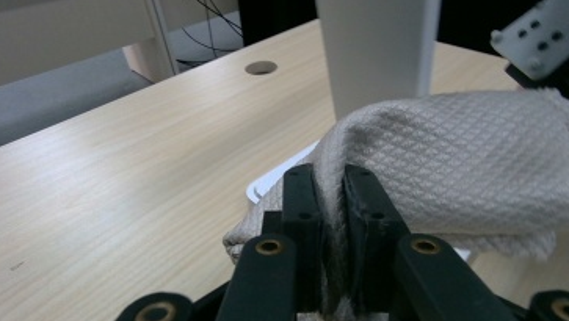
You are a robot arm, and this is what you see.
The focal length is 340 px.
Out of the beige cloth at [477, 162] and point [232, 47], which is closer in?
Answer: The beige cloth at [477, 162]
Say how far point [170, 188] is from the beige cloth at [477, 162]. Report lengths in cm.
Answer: Approximately 28.2 cm
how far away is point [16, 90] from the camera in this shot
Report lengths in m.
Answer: Approximately 2.011 m
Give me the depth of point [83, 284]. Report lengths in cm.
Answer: Approximately 25.6 cm
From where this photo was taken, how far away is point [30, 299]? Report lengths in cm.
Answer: Approximately 24.9 cm
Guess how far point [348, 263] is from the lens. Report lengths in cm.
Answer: Approximately 8.8 cm
